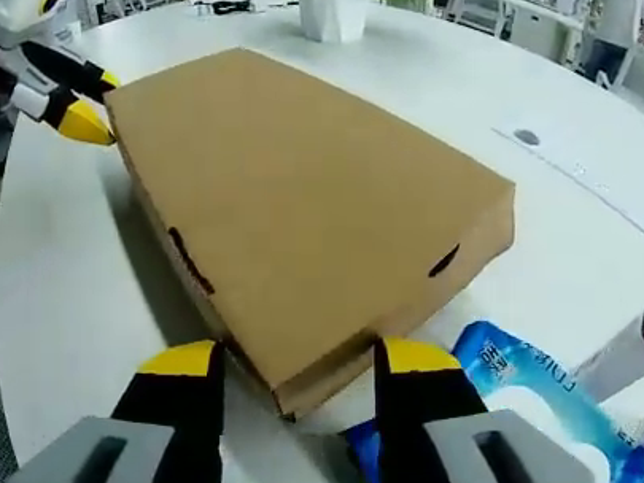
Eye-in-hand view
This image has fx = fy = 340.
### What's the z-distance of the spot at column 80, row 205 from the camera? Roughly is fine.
27 cm

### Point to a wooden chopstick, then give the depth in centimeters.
I don't see a wooden chopstick.

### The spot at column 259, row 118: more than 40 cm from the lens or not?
nope

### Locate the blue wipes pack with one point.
column 533, row 401

